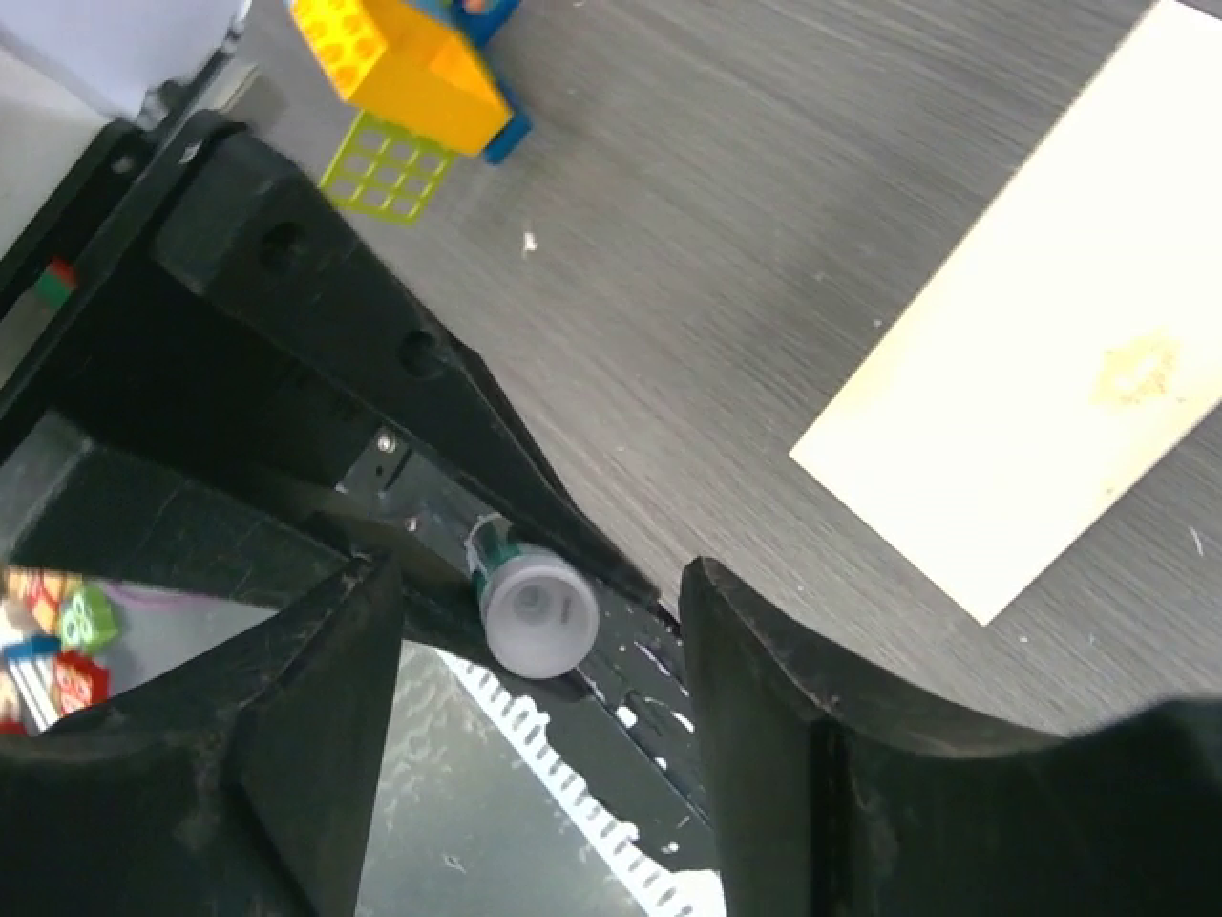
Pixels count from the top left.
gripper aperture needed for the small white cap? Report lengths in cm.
2.0
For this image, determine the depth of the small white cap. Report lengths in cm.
14.3
